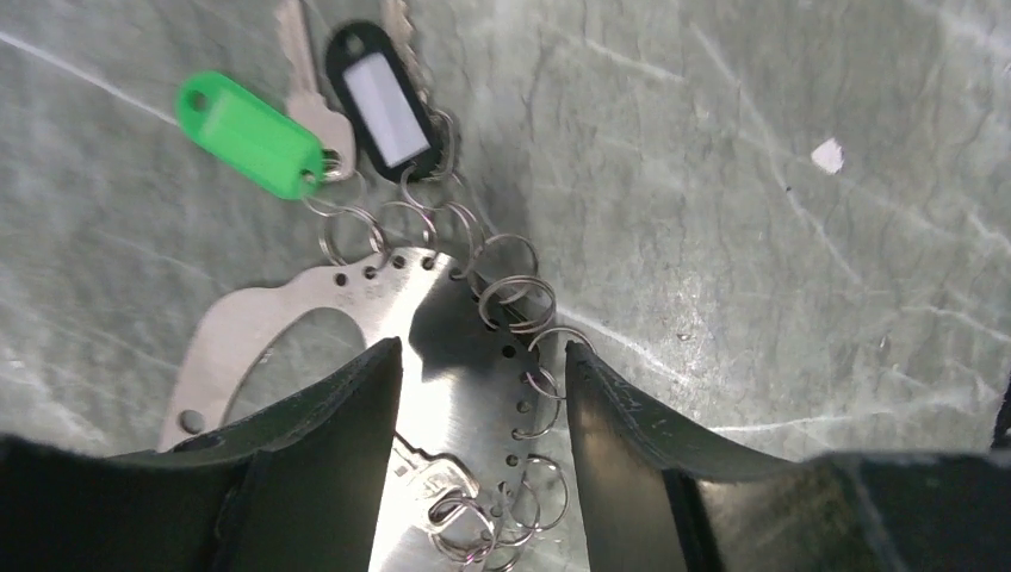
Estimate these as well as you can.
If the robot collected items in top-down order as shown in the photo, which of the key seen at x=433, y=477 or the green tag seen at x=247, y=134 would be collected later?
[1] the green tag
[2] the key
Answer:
2
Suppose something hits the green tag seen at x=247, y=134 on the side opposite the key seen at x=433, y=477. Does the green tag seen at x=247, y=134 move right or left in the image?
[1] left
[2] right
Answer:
2
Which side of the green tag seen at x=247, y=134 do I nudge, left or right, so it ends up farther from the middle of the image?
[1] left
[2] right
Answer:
2
